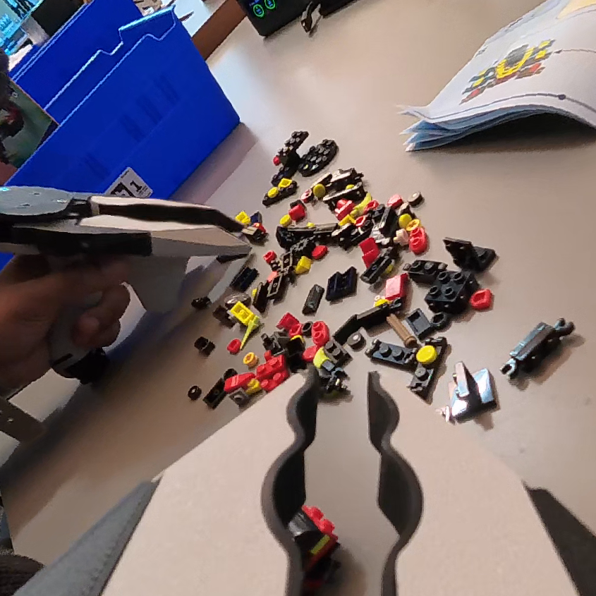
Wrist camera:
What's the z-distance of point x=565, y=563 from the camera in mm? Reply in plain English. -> About 71 mm from the camera.
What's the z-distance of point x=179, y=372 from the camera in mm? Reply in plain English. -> About 354 mm from the camera.
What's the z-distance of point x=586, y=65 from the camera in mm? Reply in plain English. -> About 272 mm from the camera.
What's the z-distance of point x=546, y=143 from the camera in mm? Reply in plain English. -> About 281 mm from the camera.
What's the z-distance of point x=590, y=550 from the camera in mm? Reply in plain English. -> About 72 mm from the camera.
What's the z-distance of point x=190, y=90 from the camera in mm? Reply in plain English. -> About 577 mm from the camera.
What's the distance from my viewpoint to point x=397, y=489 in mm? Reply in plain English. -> Somewhere near 98 mm.
